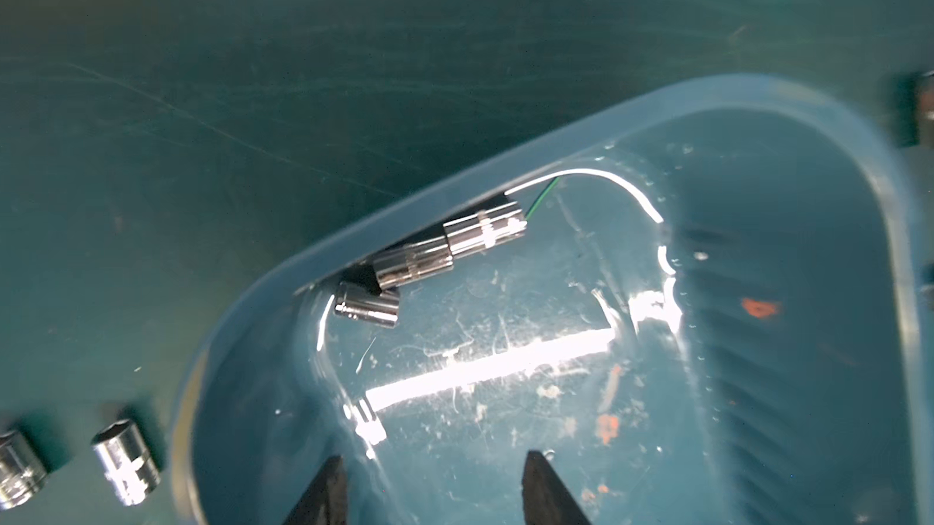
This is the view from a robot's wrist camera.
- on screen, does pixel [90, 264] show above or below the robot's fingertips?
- above
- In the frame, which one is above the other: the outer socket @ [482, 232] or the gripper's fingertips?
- the outer socket @ [482, 232]
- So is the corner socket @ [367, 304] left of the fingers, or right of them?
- left
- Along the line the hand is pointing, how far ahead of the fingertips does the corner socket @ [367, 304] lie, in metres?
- about 0.046 m
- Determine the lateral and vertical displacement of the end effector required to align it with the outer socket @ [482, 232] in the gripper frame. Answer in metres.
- right by 0.015 m, up by 0.025 m
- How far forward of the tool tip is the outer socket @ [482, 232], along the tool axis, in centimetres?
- about 5.4 cm
